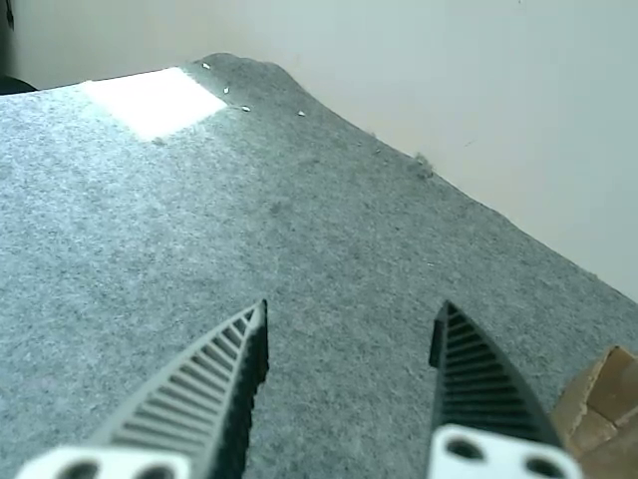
I want the one farther from the camera, the spot at pixel 159,124 or the spot at pixel 371,428. Answer in a sentence.

The spot at pixel 159,124, it's more distant.

I want the one farther from the camera, the pale wall at 478,80 or the spot at pixel 345,253. Answer in a sentence.

The pale wall at 478,80, it's more distant.

I want the one farther from the camera, the spot at pixel 486,79 or the spot at pixel 110,256. Answer in a sentence.

The spot at pixel 486,79, it's more distant.

I want the one farther from the camera, the spot at pixel 546,33 or the spot at pixel 180,336. Answer in a sentence.

The spot at pixel 546,33, it's more distant.

How far apart, point to point, are the spot at pixel 110,256 and the pale wall at 478,80? Tell me briefly.

roughly 15.5 in

